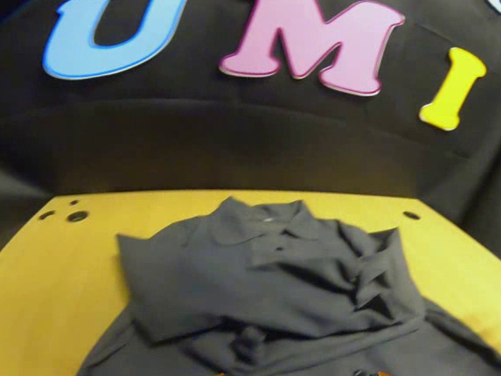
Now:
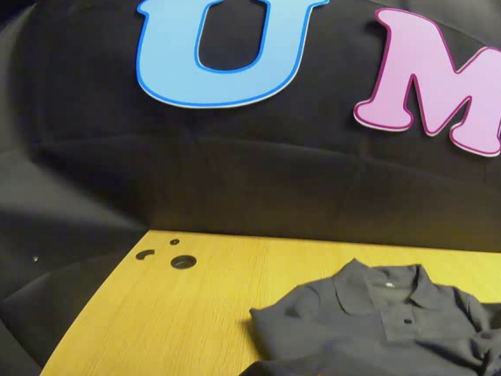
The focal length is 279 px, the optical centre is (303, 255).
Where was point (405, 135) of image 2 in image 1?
[273, 80]
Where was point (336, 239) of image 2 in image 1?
[225, 187]
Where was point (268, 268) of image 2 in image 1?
[153, 214]
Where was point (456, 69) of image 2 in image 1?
[326, 20]
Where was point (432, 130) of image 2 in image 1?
[300, 74]
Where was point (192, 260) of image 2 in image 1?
[86, 214]
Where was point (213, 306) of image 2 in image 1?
[97, 247]
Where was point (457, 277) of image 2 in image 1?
[346, 214]
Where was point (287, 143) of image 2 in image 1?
[163, 98]
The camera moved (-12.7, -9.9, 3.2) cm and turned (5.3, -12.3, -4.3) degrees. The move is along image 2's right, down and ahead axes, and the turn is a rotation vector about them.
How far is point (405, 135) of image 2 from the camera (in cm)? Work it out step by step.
In image 1: (273, 80)
Lens distortion: too large to triangulate
Depth by eye ~ 46.8 cm
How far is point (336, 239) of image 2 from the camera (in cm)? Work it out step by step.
In image 1: (225, 187)
Lens distortion: too large to triangulate
Depth by eye ~ 67.9 cm
